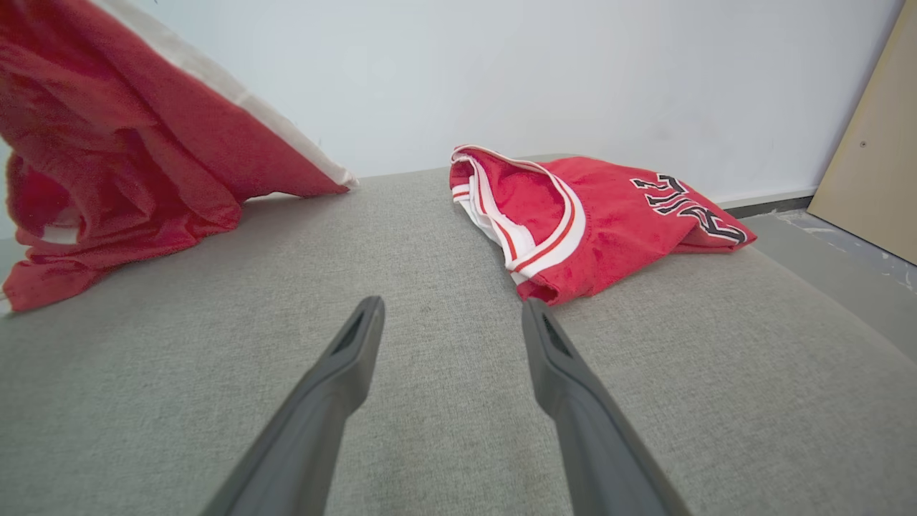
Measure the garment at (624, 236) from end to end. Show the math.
Physical span ≈ 21.0 cm
Opposite edges: (471, 220), (738, 249)
Span in the image = √((738 − 471)² + (249 − 220)²) = 269 px
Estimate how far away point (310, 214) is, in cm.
33.9
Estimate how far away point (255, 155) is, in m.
0.282
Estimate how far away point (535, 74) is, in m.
0.664
